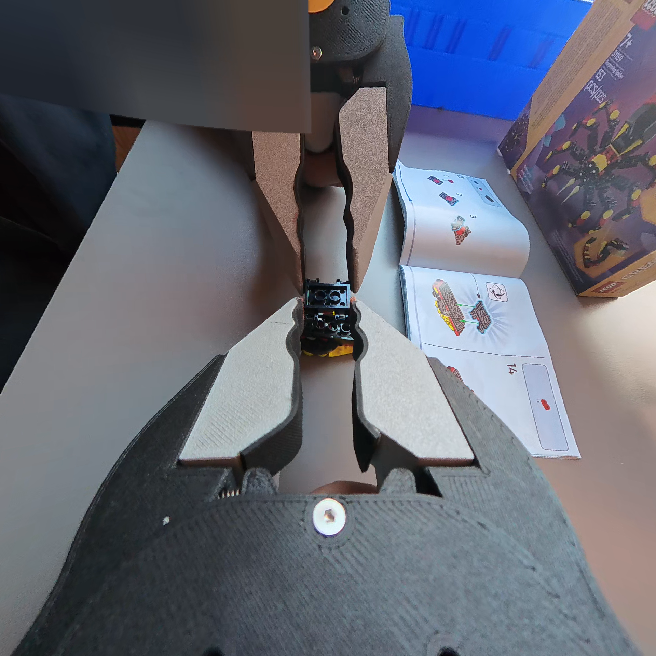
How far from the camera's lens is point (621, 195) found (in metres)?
0.196

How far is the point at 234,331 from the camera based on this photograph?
177mm

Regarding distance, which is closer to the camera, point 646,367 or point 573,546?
point 573,546

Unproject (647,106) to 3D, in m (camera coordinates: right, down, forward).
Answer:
(0.211, -0.146, 0.181)

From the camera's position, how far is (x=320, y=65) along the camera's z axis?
13.5cm

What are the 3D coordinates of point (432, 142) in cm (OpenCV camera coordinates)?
(11.5, -20.3, 30.3)

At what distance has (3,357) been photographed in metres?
0.165

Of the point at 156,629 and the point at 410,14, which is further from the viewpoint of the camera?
the point at 410,14

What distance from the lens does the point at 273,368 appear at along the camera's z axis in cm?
8.9

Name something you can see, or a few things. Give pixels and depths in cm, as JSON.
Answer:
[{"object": "brick", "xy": [326, 296], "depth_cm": 15.0}, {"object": "blue bin", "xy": [479, 53], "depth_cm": 28.5}, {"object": "lego box", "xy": [596, 160], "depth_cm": 21.1}, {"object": "assembly", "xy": [326, 326], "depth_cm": 14.8}]

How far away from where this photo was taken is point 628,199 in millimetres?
192

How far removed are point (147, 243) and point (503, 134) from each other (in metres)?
0.403

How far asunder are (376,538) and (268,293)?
0.165m

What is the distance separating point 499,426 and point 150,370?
172 mm

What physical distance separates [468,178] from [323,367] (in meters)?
0.246

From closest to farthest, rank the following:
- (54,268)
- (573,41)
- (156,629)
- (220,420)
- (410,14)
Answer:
(156,629), (220,420), (54,268), (573,41), (410,14)

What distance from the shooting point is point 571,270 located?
0.761 feet

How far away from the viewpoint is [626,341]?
0.701 ft
